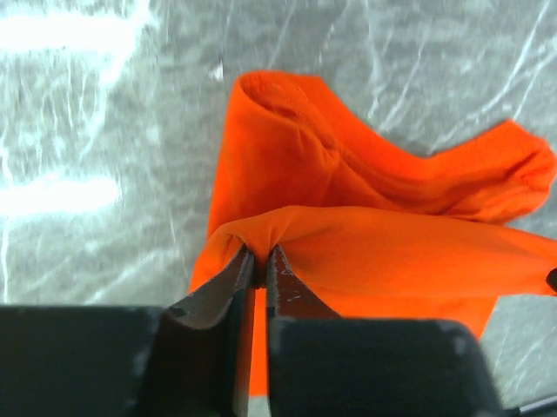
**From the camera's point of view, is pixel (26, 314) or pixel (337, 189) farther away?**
Pixel (337, 189), I'd say.

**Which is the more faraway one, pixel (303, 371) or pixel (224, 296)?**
Probably pixel (224, 296).

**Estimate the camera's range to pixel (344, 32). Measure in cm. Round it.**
Approximately 18 cm.

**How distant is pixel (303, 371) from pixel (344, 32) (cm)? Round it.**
My estimate is 19 cm.

